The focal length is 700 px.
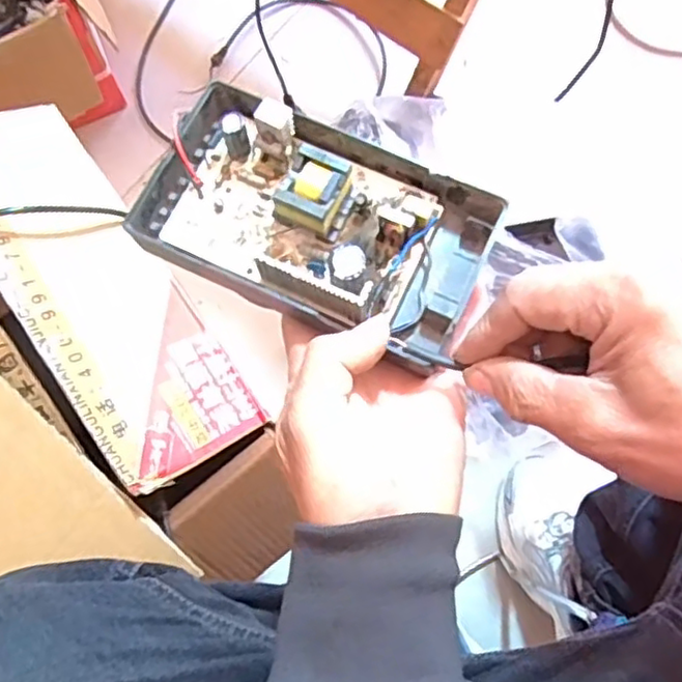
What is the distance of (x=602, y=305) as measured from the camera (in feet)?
0.833

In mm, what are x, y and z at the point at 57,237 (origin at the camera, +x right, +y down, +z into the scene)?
(-206, -75, 505)

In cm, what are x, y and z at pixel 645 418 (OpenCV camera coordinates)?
(10.9, 2.8, 24.9)

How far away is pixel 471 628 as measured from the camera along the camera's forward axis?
74.6 cm

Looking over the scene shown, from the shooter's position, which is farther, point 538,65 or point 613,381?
point 538,65

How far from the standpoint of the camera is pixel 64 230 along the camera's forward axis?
51.2 cm

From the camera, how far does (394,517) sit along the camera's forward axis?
0.941 feet

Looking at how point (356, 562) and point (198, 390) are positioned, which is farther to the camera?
point (198, 390)

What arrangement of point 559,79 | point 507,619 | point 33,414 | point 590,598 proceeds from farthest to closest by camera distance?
point 559,79 > point 507,619 > point 590,598 > point 33,414

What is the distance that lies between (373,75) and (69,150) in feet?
1.484

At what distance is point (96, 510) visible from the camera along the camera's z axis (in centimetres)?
46.3

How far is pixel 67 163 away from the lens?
54.0cm

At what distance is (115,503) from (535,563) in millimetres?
418

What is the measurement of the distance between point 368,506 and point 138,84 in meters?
0.746

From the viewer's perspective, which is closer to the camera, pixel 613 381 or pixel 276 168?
pixel 613 381

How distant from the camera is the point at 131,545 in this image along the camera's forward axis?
1.503ft

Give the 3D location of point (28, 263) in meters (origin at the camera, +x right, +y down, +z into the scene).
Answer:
(-0.218, -0.054, 0.485)

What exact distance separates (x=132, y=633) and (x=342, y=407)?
5.48 inches

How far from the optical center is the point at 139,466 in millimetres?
456

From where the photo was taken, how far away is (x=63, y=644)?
0.959 ft

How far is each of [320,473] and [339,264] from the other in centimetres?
9.7

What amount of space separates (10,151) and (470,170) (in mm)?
553

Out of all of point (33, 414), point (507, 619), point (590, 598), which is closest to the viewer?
point (33, 414)
